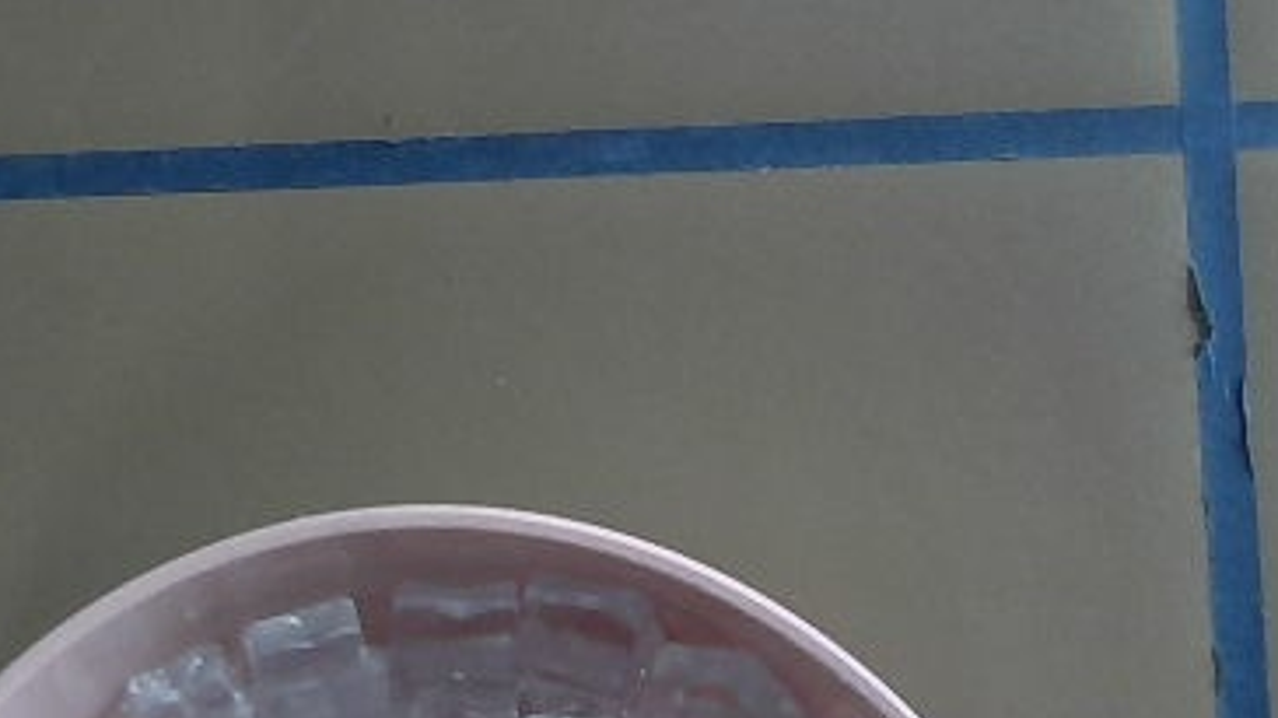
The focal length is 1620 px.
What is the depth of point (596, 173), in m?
0.350
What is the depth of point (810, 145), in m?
0.347
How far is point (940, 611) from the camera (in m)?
0.336
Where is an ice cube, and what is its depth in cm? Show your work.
Pixel: (449, 628)
Edge pixels: (390, 656), (516, 656)
Apparent size = 516 - 390 = 126 px
Actual size: about 2.3 cm
Depth = focal length * actual size / apparent size = 1620 * 2.3 / 126 = 29.6 cm
